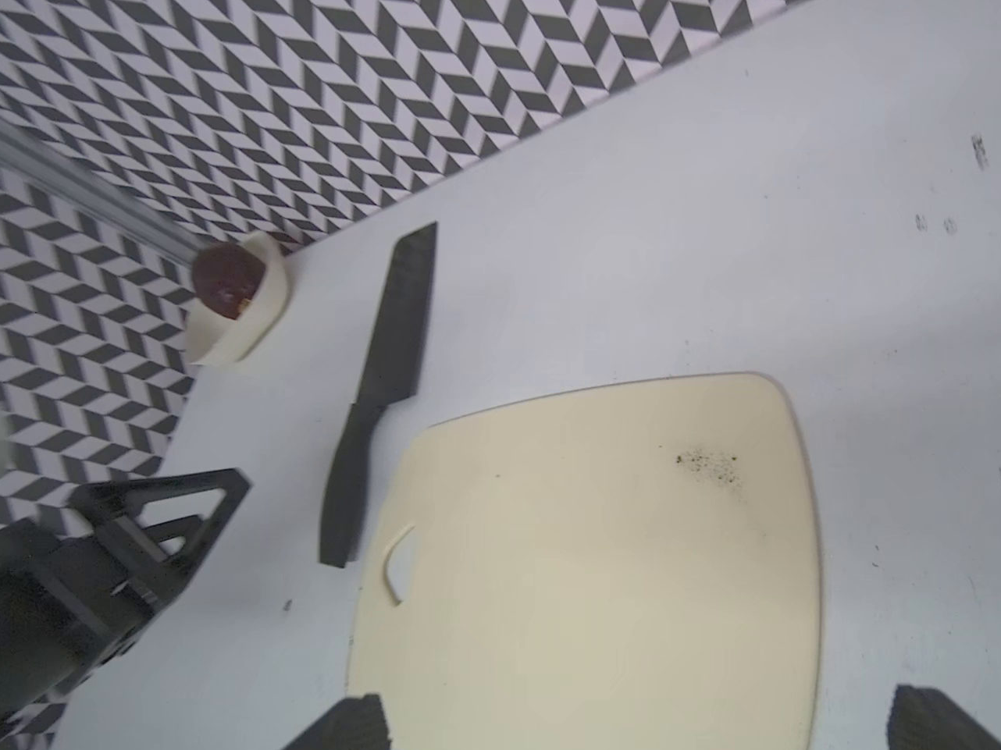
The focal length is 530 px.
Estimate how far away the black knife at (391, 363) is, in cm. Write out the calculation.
Actual size ≈ 27.8 cm
Opposite edges: (334, 567), (432, 222)
Apparent size = √((432 − 334)² + (567 − 222)²) = 359 px
Distance from the camera = focal length × actual size / apparent size = 530 × 27.8 / 359 = 41.0 cm
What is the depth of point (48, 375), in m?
0.59
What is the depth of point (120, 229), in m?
0.63
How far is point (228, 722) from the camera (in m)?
0.36
